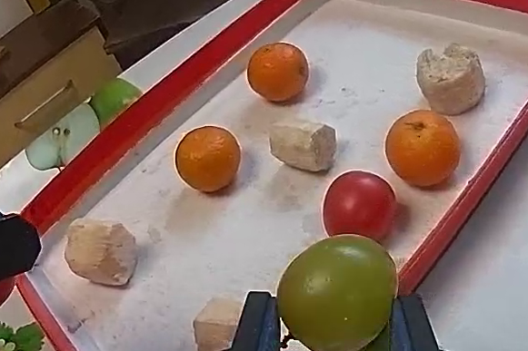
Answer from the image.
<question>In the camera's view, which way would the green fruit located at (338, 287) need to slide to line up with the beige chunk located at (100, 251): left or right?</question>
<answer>left</answer>
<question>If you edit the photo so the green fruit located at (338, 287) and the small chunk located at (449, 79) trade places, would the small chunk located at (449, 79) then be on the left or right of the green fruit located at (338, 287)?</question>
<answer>left</answer>
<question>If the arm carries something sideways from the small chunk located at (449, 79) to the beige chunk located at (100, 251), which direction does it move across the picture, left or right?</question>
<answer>left</answer>
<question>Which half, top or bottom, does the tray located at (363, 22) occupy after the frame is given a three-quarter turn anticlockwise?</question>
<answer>bottom</answer>
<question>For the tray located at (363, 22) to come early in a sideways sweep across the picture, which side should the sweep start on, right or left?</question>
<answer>right</answer>
